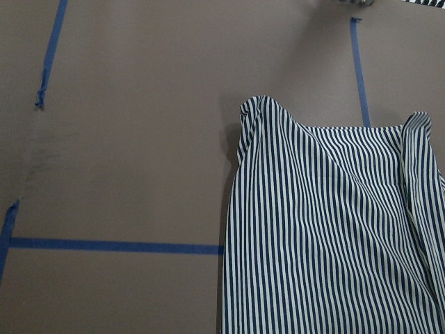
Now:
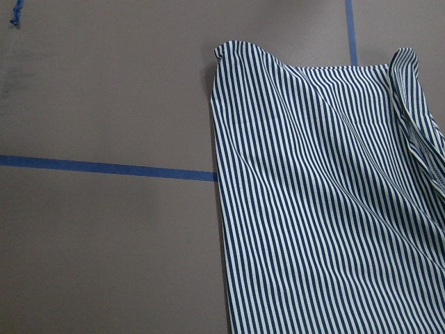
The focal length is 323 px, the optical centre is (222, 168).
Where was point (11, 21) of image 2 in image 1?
[36, 104]
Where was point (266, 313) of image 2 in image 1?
out of view
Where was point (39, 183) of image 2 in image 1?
[63, 267]
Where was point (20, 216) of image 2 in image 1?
[44, 302]
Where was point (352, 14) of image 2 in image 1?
[362, 79]
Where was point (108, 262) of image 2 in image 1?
out of view
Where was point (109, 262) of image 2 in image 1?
out of view
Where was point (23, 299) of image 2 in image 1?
out of view
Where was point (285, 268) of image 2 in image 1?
out of view
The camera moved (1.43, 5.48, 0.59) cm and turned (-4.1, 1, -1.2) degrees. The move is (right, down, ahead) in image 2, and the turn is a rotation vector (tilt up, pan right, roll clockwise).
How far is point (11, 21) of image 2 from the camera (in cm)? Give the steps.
In image 1: (36, 104)
Lens distortion: small
Corrected for the turn = (36, 104) rotated by (4.1, -1, 1.2) degrees = (27, 75)
Parallax in y = 75 - 21 = 54 px
Pixels from centre = 75 - 168 = -93 px
Depth = (focal length × move down - pixels from centre × move ahead) / parallax = (323 × 5.48 - (-93) × 0.59) / 54 = (1770.04 - (-54.87)) / 54 = 1824.91 / 54 = 33.8 cm
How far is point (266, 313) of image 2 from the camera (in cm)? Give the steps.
In image 1: out of view, so can't triangulate
Depth by eye ≈ 30.9 cm
